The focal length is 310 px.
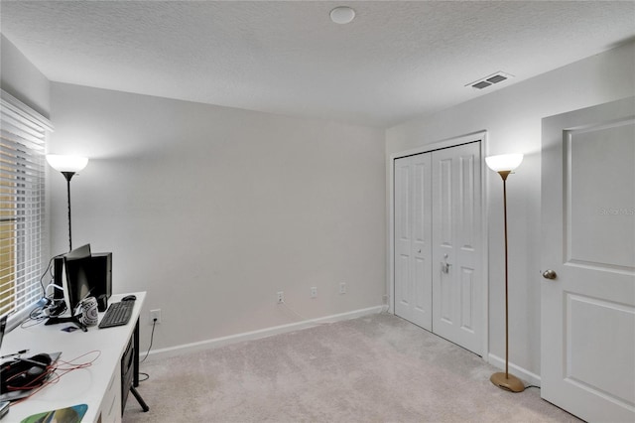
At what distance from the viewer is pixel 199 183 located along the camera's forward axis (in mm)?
2990

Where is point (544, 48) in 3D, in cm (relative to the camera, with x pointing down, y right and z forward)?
(-104, 144, 196)

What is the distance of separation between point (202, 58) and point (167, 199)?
4.45 ft

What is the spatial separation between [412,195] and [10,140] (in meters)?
3.49

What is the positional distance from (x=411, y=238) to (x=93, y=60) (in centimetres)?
334

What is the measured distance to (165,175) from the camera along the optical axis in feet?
9.37

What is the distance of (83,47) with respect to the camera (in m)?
1.94

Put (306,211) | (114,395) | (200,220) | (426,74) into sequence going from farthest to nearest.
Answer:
(306,211) → (200,220) → (426,74) → (114,395)

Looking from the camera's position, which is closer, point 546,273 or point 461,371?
point 546,273

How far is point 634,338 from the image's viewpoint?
5.82 ft

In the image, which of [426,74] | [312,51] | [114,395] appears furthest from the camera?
[426,74]

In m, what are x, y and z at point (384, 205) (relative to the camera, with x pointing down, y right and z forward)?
(-0.08, 0.87, 4.01)

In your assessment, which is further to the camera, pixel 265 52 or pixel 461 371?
pixel 461 371

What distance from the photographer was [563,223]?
2109 mm

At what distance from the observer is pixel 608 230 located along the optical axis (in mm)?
1906

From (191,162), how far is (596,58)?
10.6ft

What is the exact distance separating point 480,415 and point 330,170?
262 cm

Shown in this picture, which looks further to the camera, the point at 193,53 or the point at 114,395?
the point at 193,53

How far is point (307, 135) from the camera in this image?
3.51 m

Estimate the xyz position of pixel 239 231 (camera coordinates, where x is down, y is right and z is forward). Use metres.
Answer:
(0.21, -0.80, 3.17)

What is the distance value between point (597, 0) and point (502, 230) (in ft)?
5.46

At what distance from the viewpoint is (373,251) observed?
3.95 metres

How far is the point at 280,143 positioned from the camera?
337cm
